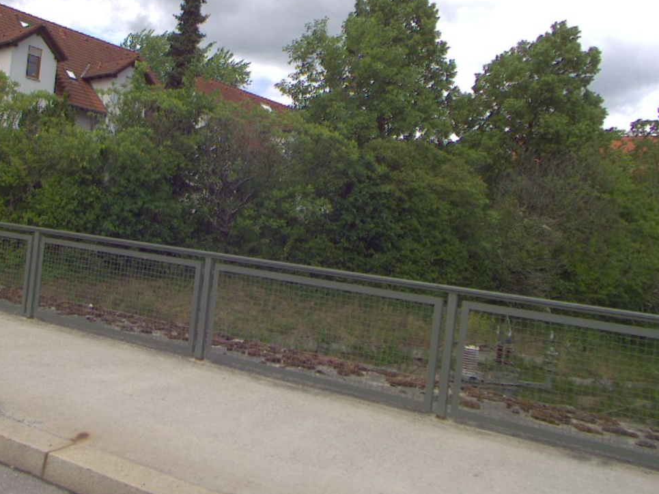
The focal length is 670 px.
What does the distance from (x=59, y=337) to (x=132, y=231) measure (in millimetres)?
13808

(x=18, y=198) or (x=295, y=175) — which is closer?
(x=18, y=198)

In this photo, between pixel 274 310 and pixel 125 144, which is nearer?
pixel 125 144

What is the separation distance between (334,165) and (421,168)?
148 inches

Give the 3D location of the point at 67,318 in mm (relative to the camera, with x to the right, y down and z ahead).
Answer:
(-3190, 837, 7839)

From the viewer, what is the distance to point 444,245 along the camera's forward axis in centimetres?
2581

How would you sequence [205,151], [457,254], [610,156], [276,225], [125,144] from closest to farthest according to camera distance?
1. [125,144]
2. [276,225]
3. [205,151]
4. [457,254]
5. [610,156]

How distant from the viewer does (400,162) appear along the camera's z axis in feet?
80.4

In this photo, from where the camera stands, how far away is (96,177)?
2000 cm

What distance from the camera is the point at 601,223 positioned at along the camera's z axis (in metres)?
28.7

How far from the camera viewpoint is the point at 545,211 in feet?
89.7

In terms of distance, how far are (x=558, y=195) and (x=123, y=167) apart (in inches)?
637

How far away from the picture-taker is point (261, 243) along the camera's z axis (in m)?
23.5

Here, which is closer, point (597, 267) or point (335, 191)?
point (335, 191)

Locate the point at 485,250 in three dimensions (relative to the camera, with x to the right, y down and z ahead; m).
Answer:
(5.66, 0.13, 26.34)

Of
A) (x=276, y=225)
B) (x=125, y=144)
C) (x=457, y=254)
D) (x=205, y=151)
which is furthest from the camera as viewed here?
(x=457, y=254)

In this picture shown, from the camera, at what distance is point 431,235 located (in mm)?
25621

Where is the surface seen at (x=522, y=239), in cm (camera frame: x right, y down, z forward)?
(695, -30, 2639)

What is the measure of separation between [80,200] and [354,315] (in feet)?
33.2

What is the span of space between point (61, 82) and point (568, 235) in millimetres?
23624

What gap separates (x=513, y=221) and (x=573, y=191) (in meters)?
2.91

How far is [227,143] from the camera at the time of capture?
80.4 feet

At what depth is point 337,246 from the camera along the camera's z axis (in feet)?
78.2
